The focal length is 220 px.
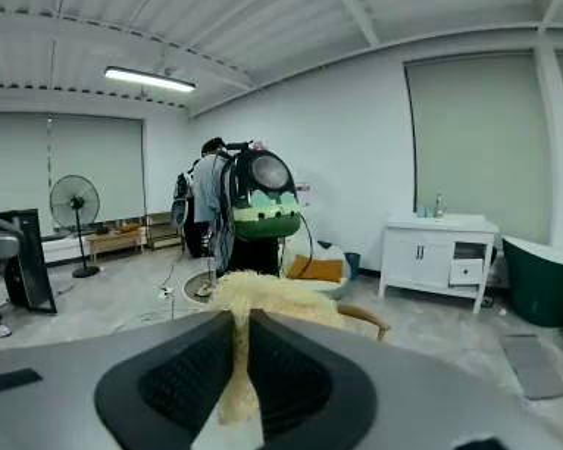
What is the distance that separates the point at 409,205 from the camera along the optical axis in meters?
2.409

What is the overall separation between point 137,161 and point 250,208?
4089mm

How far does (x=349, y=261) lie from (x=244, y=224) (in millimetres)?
2069

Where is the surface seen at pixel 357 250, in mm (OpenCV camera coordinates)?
(970, 332, 2797)

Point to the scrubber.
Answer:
[262,299]

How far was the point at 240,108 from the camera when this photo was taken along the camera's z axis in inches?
136.21

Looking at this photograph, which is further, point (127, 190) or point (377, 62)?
point (127, 190)

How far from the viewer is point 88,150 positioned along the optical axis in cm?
290.4

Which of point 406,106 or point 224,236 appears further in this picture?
point 406,106

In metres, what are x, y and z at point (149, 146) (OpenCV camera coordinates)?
(-2.579, -1.528, 3.677)

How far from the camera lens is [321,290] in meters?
2.110

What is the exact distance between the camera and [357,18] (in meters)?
1.555

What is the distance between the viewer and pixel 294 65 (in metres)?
2.604

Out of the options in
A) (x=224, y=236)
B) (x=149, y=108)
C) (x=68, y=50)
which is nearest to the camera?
(x=224, y=236)

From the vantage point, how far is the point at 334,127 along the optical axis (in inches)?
106.36

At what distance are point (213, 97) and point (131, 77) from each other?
6.293 ft

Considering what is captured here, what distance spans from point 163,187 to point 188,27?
10.253 feet

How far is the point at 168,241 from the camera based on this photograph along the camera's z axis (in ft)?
13.021
